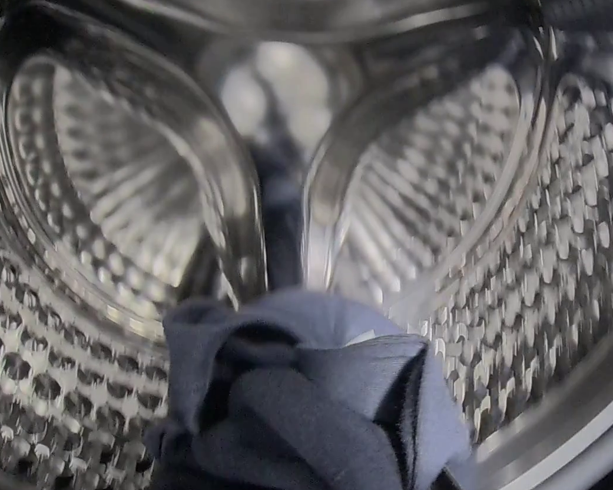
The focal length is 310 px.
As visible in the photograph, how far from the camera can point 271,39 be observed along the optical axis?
0.633 feet

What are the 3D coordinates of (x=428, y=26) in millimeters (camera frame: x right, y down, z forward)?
(79, -165, 191)

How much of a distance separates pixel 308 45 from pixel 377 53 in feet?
0.158

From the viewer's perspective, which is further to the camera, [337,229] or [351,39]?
[337,229]

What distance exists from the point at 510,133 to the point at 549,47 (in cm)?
8.6

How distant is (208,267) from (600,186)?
0.325 m

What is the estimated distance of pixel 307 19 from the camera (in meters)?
0.188

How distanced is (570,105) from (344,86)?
0.627ft

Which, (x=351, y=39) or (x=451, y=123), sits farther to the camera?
(x=451, y=123)

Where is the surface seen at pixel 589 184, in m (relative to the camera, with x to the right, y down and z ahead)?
(0.208, -0.056, 0.168)

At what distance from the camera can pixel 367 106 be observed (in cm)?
21.4

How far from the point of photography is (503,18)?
179 millimetres

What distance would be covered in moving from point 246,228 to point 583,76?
305 mm

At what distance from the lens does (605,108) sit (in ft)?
0.507

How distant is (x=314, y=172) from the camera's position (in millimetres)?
231

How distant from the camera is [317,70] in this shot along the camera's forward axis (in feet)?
0.666

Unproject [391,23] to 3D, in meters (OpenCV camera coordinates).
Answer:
(0.051, -0.161, 0.191)

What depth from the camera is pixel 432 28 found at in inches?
7.54

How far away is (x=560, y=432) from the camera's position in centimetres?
9.2

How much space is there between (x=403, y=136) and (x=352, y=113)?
4.8 centimetres
